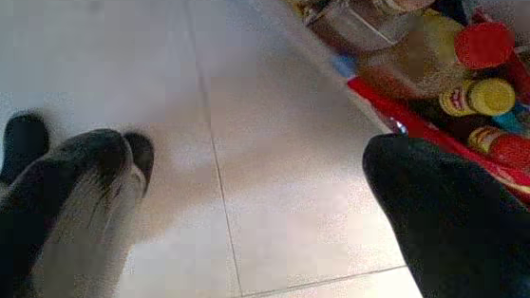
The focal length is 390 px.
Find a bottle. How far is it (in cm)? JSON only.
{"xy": [488, 97], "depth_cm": 29.7}
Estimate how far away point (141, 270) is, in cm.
63.5
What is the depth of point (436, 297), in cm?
7.4
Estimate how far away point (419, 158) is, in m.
0.079
